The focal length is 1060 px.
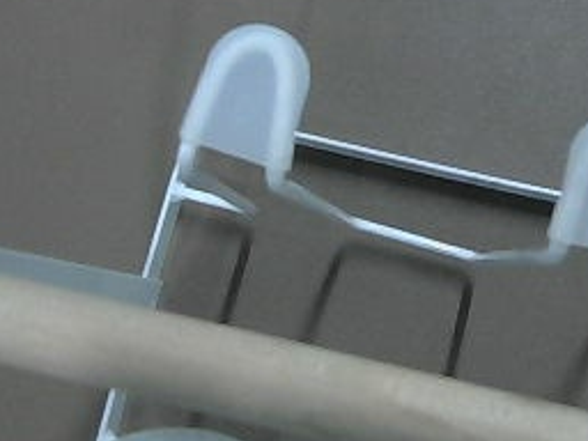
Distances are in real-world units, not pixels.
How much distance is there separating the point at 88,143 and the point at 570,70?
16.1 cm

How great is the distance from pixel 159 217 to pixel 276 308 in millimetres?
48

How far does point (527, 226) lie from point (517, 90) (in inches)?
1.78

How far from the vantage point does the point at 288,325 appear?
0.34 m

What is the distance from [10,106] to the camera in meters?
0.37

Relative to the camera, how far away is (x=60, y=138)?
0.36 m

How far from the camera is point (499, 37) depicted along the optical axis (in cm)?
34.6

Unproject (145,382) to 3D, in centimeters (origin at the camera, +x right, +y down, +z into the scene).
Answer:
(-2.3, 2.5, 17.4)

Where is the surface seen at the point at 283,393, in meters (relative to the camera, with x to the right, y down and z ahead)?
(-0.001, 0.027, 0.169)

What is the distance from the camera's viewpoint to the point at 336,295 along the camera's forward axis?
0.34m

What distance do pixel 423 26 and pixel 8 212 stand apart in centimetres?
14.9

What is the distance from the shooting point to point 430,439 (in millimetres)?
165

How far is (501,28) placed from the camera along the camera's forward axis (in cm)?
34.7

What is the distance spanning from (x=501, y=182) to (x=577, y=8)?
0.220 feet

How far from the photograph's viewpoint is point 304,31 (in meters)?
0.36

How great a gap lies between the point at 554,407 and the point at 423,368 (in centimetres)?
17.1

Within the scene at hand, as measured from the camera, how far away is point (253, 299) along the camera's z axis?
0.35 metres

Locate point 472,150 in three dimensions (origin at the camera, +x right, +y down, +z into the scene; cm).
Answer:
(5.8, -2.3, 34.3)
